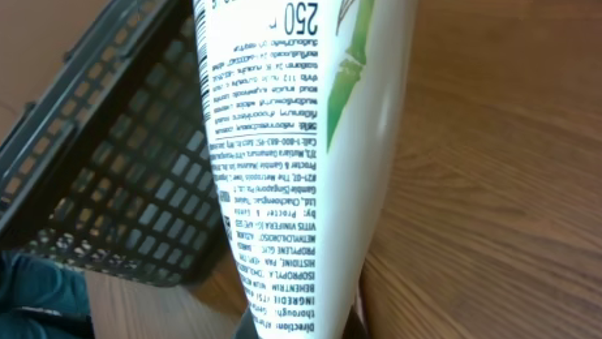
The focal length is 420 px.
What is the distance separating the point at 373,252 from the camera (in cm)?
47.3

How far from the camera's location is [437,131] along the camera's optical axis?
50.6 cm

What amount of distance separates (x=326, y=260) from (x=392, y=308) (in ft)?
1.249

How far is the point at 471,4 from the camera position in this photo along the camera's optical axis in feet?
1.913

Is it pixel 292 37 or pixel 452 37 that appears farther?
pixel 452 37

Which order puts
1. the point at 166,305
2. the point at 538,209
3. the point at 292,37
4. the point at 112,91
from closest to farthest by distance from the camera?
the point at 292,37
the point at 538,209
the point at 112,91
the point at 166,305

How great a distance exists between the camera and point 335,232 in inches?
3.00

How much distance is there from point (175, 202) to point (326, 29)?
1.672 feet

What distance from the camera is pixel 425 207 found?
46.0 centimetres

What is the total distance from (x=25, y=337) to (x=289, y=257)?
5.964ft

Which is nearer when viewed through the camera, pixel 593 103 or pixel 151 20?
pixel 593 103

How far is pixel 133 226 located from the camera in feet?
1.684

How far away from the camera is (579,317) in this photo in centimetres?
32.6

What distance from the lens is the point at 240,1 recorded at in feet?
0.251

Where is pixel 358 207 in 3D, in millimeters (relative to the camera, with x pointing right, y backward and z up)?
(11, -79, -7)

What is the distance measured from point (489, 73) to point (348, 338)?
50.2cm

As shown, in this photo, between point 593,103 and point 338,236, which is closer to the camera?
point 338,236

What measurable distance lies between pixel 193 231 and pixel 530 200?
413mm

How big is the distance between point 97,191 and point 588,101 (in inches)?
20.43

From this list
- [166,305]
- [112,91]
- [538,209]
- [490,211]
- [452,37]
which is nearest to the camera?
[538,209]

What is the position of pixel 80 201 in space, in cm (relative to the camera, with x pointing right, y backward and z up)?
(-23.9, -45.4, -3.5)

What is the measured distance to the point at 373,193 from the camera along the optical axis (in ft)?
0.269

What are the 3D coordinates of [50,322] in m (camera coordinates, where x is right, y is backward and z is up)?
(-0.954, -1.591, -0.583)
